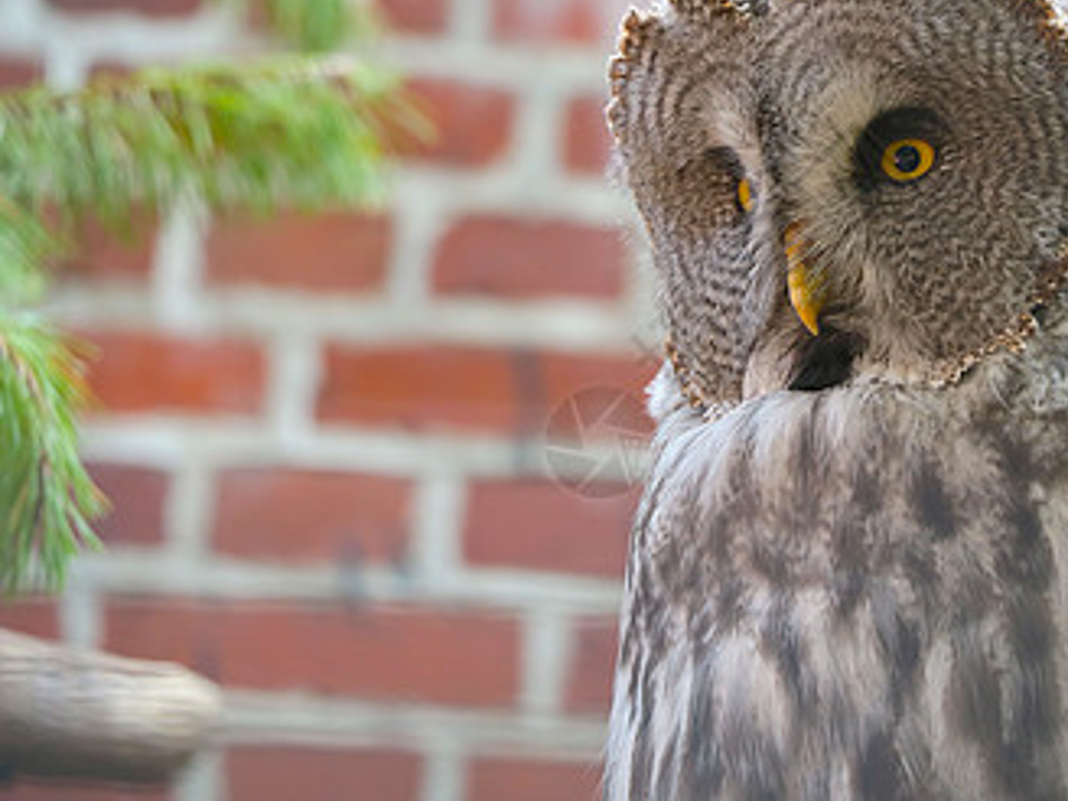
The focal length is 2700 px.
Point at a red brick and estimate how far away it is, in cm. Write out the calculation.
Pixel: (330, 646)
Endpoints: (109, 630), (519, 665)
Size in the image = sqrt((519 - 109)^2 + (665 - 630)^2) = 411 px
True size: about 22.5 cm
Depth = focal length * true size / size in the image = 2700 * 22.5 / 411 = 147.8 cm
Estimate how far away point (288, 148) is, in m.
1.142
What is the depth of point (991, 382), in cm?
104.1
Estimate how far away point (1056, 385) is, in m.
1.032
